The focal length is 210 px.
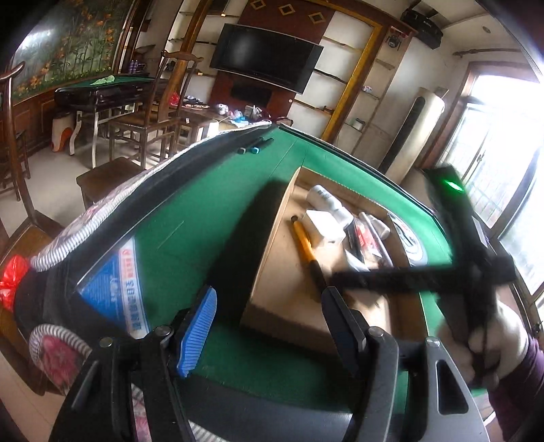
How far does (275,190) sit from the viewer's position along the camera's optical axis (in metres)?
0.333

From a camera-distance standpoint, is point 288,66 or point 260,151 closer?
point 260,151

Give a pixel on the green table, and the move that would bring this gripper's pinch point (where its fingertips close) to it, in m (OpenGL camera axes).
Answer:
(204, 211), offset (-0.075, 0.063, -0.108)

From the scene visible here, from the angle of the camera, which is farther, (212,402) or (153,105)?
(153,105)

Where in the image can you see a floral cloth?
[102,211]

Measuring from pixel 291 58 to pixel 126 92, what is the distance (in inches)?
68.13

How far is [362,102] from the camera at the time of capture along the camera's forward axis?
1.836 m

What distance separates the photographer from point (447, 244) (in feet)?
1.853

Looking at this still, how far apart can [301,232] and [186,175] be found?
17.8 cm

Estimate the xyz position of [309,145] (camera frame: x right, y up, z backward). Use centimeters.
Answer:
(14.2, 31.4, -67.7)

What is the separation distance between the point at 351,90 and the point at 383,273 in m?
2.509

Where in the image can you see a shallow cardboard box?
(272, 245)

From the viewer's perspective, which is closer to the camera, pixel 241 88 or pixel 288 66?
pixel 288 66

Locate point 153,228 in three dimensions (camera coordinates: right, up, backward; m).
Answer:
(-0.117, 0.006, -0.191)

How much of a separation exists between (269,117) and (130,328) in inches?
102.00

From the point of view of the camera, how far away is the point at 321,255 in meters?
0.241

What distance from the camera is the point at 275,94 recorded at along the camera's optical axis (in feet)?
6.885

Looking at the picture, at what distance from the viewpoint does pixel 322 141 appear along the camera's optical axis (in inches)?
30.09

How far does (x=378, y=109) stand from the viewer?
179.4 centimetres

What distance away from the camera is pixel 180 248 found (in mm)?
188
